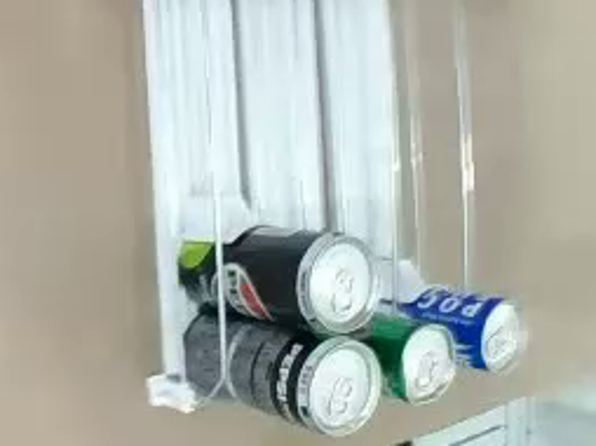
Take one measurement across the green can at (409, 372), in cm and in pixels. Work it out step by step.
Actual size ≈ 5.0 cm
Opposite edges: (409, 320), (409, 402)
Size in pixels = 402 - 320 = 82 px
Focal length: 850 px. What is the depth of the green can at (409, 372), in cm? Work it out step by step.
Depth = focal length × actual size / size in pixels = 850 × 5.0 / 82 = 51.8 cm
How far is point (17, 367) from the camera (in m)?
0.500
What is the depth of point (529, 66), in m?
0.788
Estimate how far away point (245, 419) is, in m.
0.612
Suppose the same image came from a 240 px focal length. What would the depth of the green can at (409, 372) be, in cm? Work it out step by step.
Depth = focal length × actual size / size in pixels = 240 × 5.0 / 82 = 14.6 cm
